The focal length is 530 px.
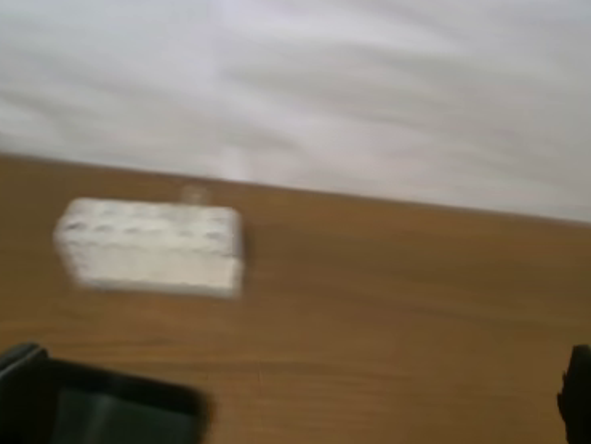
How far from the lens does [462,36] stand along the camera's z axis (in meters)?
0.531

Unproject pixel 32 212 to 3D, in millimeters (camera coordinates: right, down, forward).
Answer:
(-339, -13, 683)

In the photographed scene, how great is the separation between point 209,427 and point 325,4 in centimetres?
43.2

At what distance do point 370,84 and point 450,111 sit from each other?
0.321ft

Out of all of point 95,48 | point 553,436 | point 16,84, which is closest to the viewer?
point 553,436

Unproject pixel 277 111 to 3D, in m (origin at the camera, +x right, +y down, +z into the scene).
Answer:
(-0.021, -0.136, 0.645)

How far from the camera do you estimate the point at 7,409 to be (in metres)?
0.086

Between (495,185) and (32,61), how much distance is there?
1.965ft

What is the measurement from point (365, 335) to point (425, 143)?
246 millimetres

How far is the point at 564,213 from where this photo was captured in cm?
68.2

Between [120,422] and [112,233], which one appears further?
[112,233]

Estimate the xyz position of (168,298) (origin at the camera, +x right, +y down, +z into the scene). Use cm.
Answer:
(-14.1, 8.6, 59.3)

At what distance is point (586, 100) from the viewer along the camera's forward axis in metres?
0.558

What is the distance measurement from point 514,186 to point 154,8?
48.2 centimetres

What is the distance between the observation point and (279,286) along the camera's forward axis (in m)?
0.607

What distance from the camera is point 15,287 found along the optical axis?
23.64 inches

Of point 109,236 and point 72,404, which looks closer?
point 72,404

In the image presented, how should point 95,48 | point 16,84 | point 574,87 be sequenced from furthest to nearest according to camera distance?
point 16,84
point 95,48
point 574,87

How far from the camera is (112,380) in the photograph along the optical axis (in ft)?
1.704

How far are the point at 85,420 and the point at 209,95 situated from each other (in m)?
0.383

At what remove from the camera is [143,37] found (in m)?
0.600

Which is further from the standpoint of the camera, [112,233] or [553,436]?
[112,233]

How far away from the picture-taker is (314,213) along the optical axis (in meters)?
0.689
